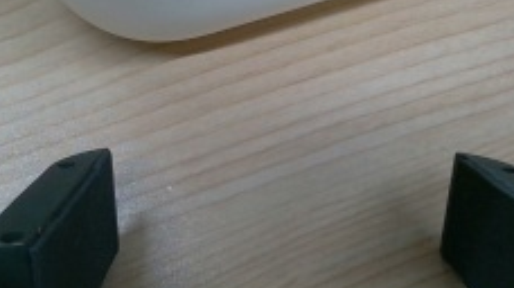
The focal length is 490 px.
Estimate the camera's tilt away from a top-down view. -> 30°
